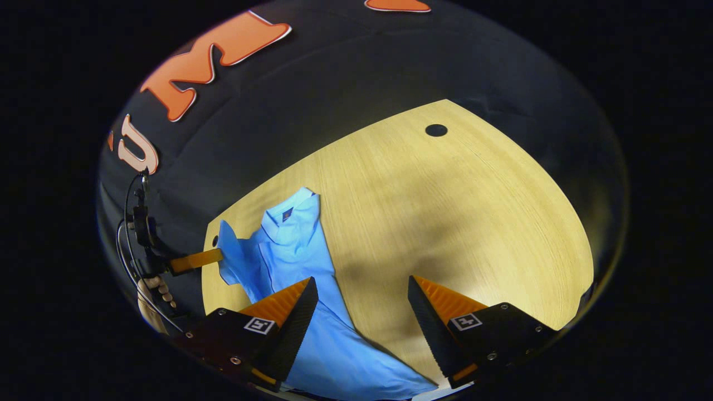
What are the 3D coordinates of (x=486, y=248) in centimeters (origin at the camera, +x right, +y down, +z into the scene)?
(17.9, 6.9, 19.4)

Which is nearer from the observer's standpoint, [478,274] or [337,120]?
[478,274]

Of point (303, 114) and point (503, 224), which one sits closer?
point (503, 224)

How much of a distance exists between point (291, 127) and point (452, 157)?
39.5 cm

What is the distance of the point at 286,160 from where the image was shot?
1.685 feet

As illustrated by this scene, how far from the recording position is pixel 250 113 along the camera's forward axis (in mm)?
317

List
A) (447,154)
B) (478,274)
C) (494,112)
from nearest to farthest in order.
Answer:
1. (478,274)
2. (447,154)
3. (494,112)

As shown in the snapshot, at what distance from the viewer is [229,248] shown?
30.9 cm

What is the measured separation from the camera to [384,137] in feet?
1.382

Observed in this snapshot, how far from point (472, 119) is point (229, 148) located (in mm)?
650

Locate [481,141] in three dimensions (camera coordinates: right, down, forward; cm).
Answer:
(25.9, -15.0, 28.6)

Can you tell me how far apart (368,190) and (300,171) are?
254mm

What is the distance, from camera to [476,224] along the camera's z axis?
21.9cm

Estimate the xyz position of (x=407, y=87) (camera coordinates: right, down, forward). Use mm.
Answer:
(133, -354, 366)

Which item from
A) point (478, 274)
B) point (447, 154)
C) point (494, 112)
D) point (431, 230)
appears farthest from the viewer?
point (494, 112)

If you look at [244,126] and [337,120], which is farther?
[337,120]

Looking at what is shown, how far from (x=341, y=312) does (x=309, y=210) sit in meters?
0.236

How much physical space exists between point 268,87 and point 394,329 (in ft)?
1.813

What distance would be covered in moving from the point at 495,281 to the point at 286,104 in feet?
1.804

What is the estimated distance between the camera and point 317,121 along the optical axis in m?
0.417

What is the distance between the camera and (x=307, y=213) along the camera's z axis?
0.366 metres

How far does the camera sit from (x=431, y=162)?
12.49 inches

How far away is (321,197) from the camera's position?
0.398 m
